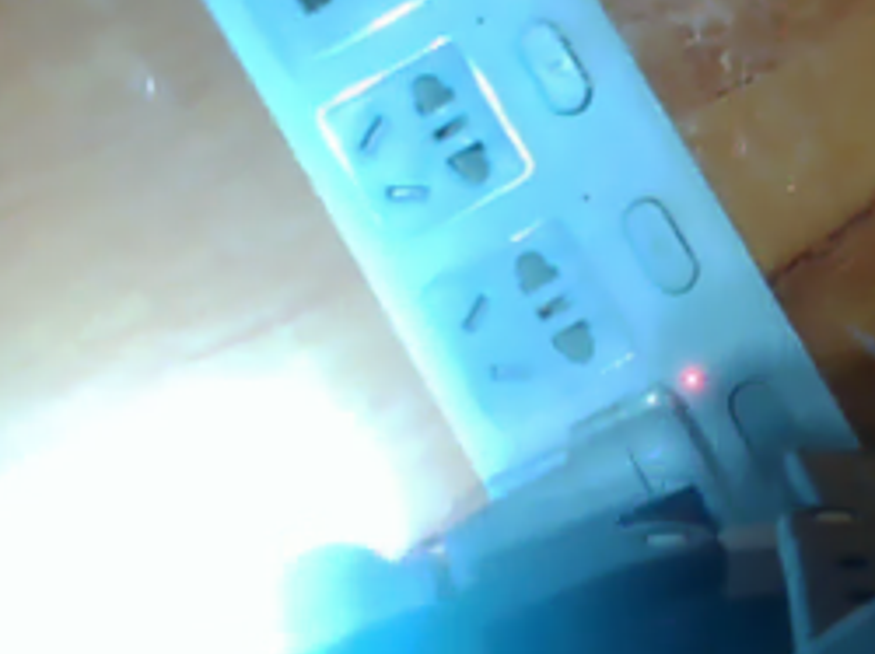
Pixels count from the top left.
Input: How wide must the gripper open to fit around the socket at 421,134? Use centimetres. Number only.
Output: 3.3
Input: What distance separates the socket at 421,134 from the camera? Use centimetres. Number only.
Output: 31.9
